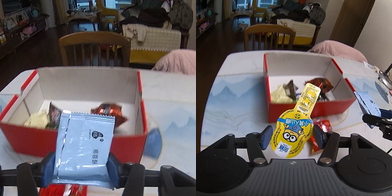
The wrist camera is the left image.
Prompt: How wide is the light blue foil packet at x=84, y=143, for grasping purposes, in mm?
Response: Best guess: 42 millimeters.

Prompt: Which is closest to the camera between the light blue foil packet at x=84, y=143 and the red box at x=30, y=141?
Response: Looks like the light blue foil packet.

